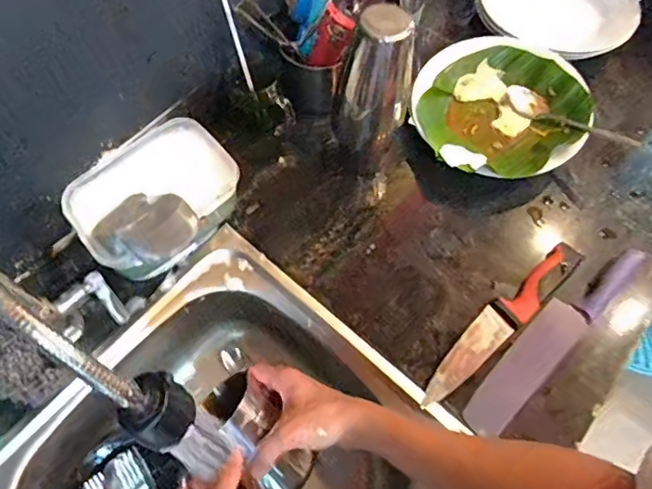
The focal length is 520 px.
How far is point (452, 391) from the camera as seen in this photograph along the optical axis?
0.605 metres

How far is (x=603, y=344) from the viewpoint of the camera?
62.9 cm

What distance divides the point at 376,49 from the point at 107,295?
0.409 meters

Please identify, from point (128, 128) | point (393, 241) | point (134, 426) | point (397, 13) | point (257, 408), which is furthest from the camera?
point (393, 241)

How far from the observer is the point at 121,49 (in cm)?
56.9

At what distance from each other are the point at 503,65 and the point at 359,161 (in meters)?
0.257

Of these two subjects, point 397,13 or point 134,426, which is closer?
point 134,426

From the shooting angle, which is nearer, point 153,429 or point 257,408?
point 153,429

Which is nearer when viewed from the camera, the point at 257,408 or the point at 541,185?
the point at 257,408

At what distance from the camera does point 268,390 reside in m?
0.585

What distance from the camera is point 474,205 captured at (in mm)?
714

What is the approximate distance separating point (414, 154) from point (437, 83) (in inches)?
4.48

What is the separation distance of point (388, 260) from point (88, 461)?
449 millimetres

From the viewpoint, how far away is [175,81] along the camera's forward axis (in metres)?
0.622

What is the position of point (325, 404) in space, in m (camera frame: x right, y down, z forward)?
(-0.003, 0.148, 0.528)

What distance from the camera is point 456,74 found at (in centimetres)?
74.9

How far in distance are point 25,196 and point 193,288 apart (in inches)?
8.87

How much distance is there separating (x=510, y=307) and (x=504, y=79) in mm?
334

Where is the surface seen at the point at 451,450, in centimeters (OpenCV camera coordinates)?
(10.6, 17.4, 49.6)

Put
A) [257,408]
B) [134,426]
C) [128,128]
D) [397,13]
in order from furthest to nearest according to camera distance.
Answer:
1. [128,128]
2. [257,408]
3. [397,13]
4. [134,426]

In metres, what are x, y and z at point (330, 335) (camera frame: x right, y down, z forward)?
(0.003, 0.101, 0.633)

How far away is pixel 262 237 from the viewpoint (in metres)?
0.683

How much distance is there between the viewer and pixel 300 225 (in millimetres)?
694
